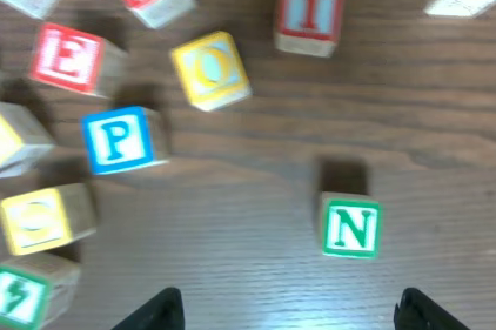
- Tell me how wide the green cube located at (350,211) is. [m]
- 0.031 m
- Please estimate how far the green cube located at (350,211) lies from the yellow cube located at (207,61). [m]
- 0.105 m
